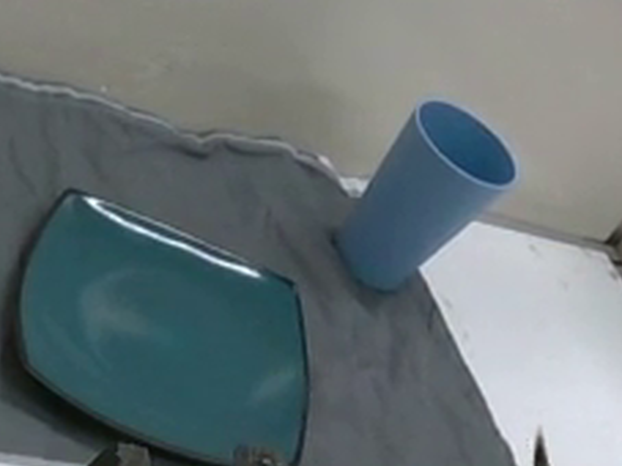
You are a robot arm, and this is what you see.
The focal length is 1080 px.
Q: When the blue cup is dragged toward the photo's centre, which side of it leads, left or right?
[A] right [B] left
A: [B] left
Q: Suppose the blue cup gets bumped rightward in the photo. Does that move it toward the centre?
[A] no [B] yes
A: [A] no
Q: Measuring x from the photo's centre, increasing to the left, is the plate at pixel (160, 333)'s horizontal error positive or negative?
[A] positive [B] negative
A: [A] positive
Q: Moving sideways at a steady speed, the plate at pixel (160, 333) would exit the picture slowest by heading which way, right or left?
[A] right [B] left
A: [A] right
